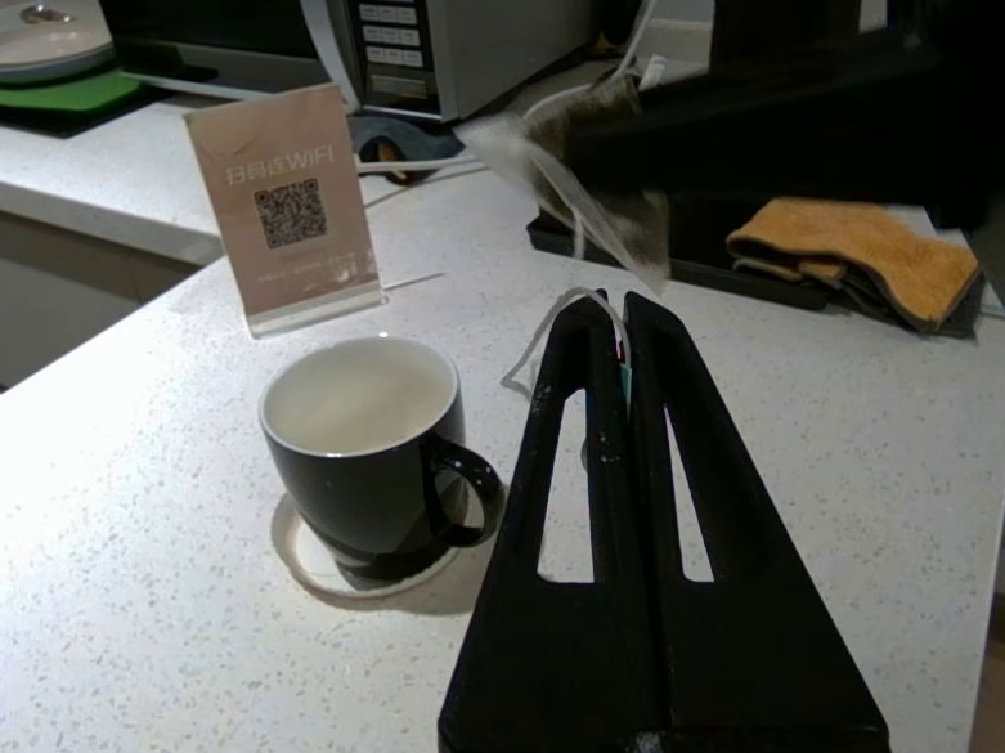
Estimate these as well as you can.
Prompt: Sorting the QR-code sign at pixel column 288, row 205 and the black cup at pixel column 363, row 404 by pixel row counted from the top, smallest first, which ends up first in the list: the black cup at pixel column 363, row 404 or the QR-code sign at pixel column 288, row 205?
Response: The QR-code sign

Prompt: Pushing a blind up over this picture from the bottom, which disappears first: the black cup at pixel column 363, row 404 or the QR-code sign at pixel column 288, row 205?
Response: The black cup

